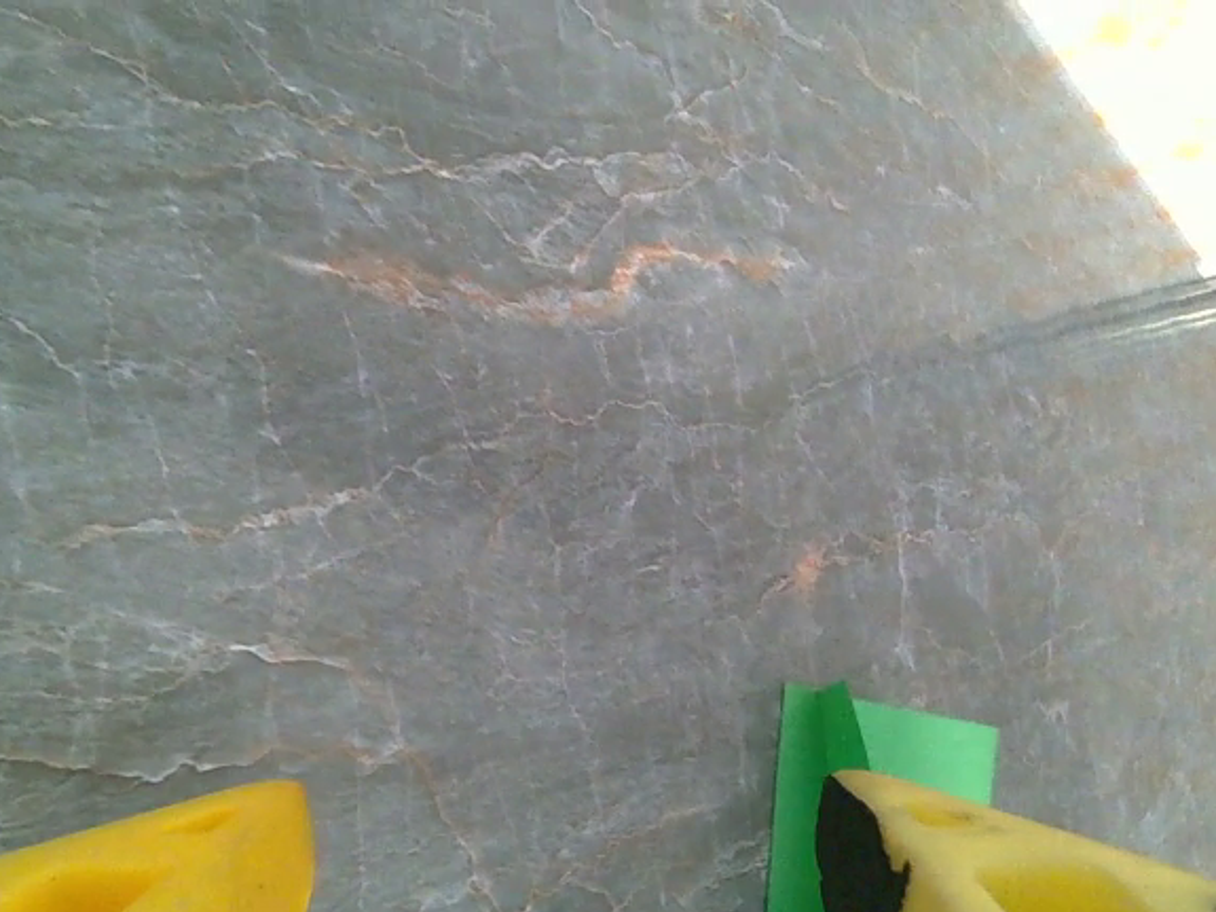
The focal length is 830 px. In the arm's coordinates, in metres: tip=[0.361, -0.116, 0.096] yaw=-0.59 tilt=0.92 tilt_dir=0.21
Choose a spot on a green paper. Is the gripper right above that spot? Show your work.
Green paper: pixel (830, 731)
Spot straight below the gripper: (266, 749)
Error right in the image ≈ 0.184 m
Error up in the image ≈ -0.010 m, after correcting for the viewing angle (in raw pixels, the point is above the landing spot)
Image right, in the arm's axes = (cos(yaw), sin(yaw)) = (cos(-0.59), sin(-0.59)) = (0.831, -0.556)
Image up, in the arm's axes = (-sin(yaw), cos(yaw)) = (0.556, 0.831)
Move = error right × image right + error up × image up = 0.184 × (0.831, -0.556) + (-0.010) × (0.556, 0.831) = (0.147, -0.111) m
New position = tip + move = (0.361, -0.116) + (0.147, -0.111) = (0.508, -0.227) m
Length of the move = √(0.147² + (-0.111)²) = 0.184 m
Lined up (within 0.02 m)? 0.184 ≥ 0.02, so no
